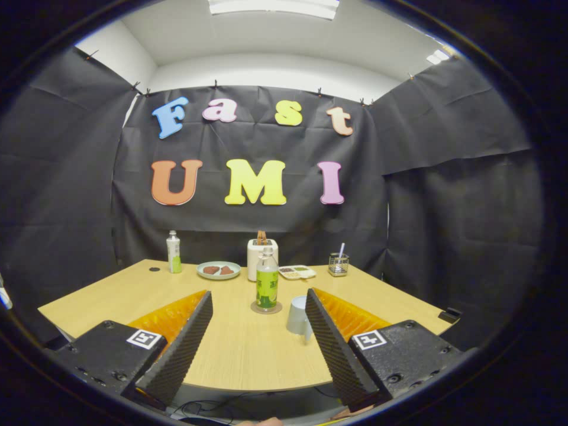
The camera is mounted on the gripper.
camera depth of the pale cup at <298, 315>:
36.4 cm
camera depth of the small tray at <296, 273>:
80.6 cm
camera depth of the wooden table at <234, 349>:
27.3 cm
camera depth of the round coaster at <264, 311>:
46.9 cm
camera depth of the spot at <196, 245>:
95.0 cm
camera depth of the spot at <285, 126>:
113.4 cm
